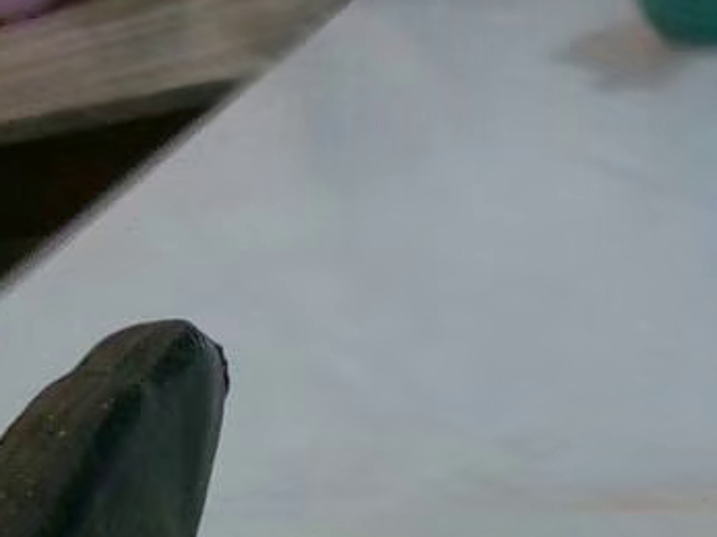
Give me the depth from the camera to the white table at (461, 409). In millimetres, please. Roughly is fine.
167
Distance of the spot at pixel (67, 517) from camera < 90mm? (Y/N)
Y.
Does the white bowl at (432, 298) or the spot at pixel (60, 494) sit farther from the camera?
Not visible.
